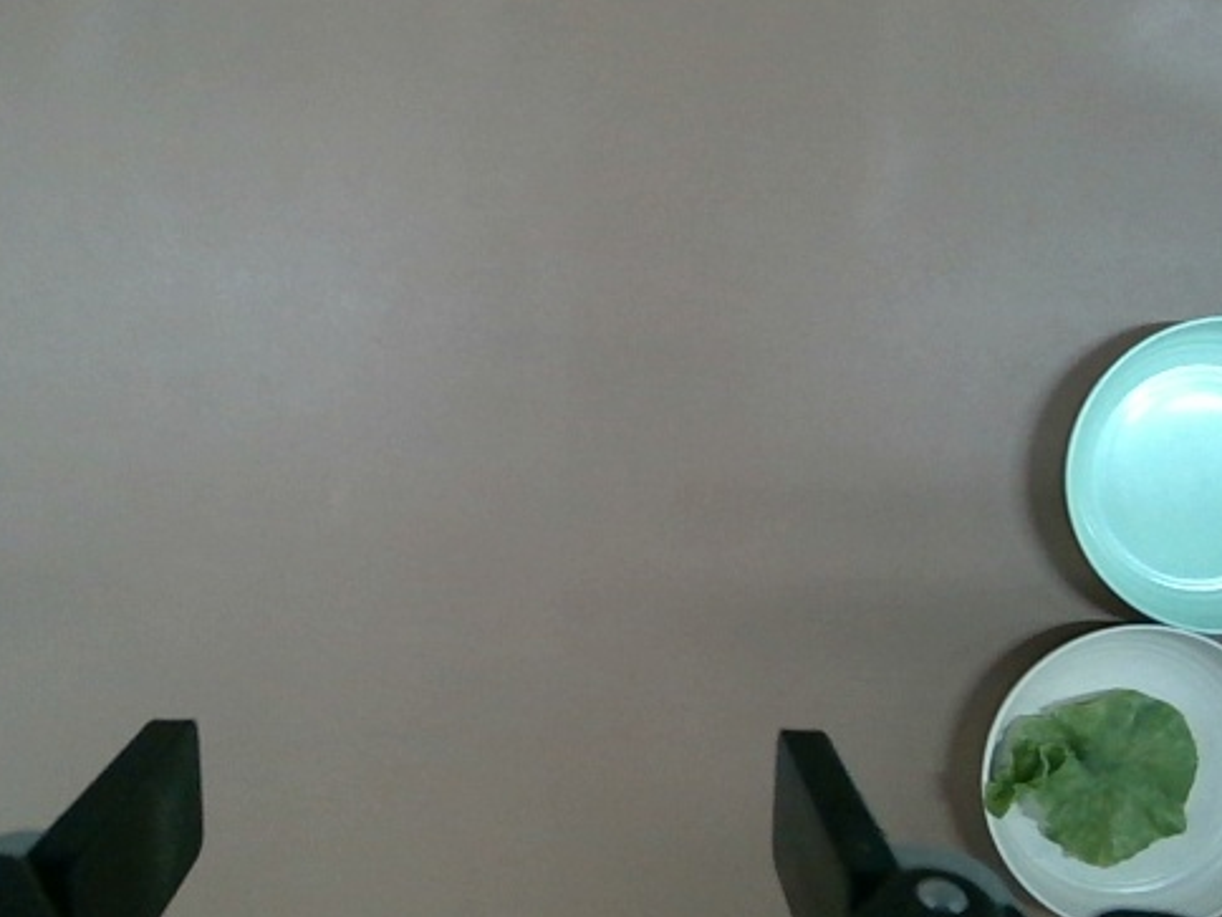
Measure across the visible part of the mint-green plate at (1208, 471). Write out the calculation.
Real size: about 19.5 cm
Edge pixels: (1208, 319), (1208, 630)
Size in pixels = 630 - 319 = 311 px
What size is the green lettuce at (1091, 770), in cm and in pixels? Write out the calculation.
Real size: about 12.5 cm
Edge pixels: (1000, 740), (1185, 801)
Size in pixels = sqrt((1185 - 1000)^2 + (801 - 740)^2) = 195 px
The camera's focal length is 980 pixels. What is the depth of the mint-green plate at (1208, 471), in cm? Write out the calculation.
Depth = focal length * real size / size in pixels = 980 * 19.5 / 311 = 61.4 cm
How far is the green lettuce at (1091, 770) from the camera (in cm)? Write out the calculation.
Depth = focal length * real size / size in pixels = 980 * 12.5 / 195 = 62.8 cm
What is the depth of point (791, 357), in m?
0.624
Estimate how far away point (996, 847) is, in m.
0.626
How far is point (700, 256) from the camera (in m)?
0.623
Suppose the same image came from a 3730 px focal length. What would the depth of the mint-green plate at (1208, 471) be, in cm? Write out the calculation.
Depth = focal length * real size / size in pixels = 3730 * 19.5 / 311 = 233.9 cm
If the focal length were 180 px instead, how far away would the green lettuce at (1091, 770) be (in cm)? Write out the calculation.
Depth = focal length * real size / size in pixels = 180 * 12.5 / 195 = 11.5 cm
